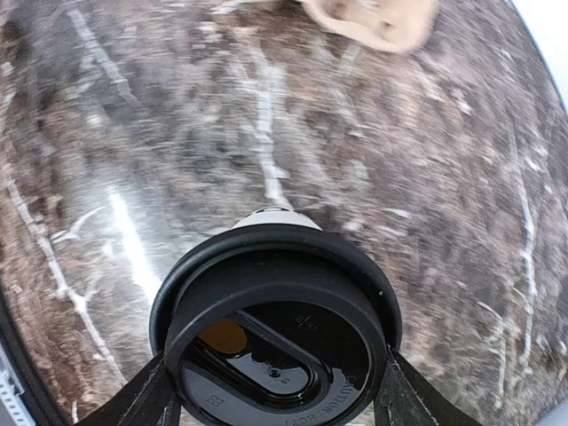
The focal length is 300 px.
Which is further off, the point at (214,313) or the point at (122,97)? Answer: The point at (122,97) sits farther back.
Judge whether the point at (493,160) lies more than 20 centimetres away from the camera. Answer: Yes
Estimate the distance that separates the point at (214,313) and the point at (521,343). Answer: About 36.7 centimetres apart.
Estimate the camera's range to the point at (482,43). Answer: Maybe 24.4 centimetres.
